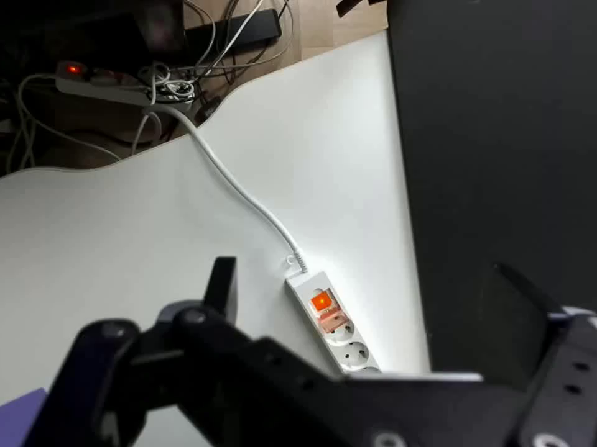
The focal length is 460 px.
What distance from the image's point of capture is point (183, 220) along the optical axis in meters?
0.551

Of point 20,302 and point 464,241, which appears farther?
point 464,241

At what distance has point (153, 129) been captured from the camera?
3.935 feet

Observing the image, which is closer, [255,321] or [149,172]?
[149,172]

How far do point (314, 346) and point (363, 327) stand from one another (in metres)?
0.073

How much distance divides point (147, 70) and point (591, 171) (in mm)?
970

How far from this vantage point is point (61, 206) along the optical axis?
1.685 ft

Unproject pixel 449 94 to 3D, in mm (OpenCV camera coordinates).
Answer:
(196, -169, 605)

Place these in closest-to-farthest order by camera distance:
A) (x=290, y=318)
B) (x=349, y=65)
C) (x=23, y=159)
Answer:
(x=349, y=65)
(x=290, y=318)
(x=23, y=159)

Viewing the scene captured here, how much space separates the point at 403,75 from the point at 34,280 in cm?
51.4

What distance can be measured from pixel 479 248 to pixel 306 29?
92.9 cm

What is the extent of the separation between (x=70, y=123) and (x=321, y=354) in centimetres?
92.8

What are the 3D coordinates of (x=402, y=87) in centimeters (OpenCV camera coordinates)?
(13.1, -17.4, 58.8)

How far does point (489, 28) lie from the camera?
1.966 feet

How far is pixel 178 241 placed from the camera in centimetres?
55.3

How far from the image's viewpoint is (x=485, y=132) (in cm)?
62.6

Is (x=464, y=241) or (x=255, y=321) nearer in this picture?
(x=255, y=321)

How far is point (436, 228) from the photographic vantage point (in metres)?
0.637

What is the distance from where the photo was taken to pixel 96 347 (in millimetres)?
99

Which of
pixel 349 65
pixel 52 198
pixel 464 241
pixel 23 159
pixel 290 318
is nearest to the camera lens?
pixel 52 198

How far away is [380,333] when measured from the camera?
2.121ft

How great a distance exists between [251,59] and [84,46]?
0.439m

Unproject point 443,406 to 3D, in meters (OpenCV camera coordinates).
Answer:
(0.028, 0.036, 0.090)
